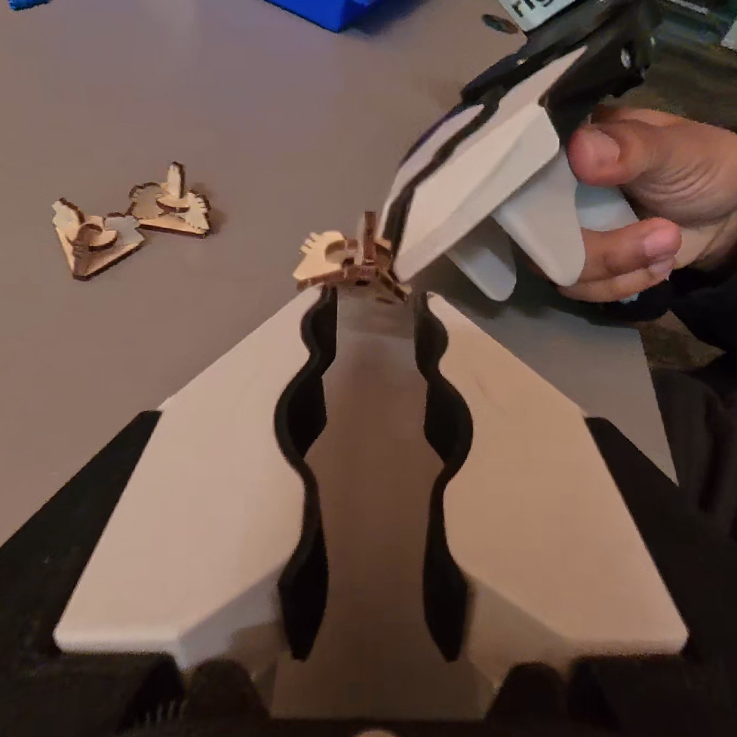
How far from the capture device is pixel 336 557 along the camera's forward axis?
183mm

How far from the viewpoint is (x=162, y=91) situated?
31.6 centimetres

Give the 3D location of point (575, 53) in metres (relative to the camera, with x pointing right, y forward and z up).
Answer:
(0.067, 0.191, 0.101)

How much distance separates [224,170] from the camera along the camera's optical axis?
0.288 meters

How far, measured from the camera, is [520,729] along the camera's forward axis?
5.4 centimetres

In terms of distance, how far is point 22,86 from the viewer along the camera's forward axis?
0.288 meters

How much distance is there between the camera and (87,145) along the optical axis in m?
0.274

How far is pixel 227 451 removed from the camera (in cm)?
8.8

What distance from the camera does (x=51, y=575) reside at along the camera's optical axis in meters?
0.072

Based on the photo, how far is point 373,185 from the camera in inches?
12.28
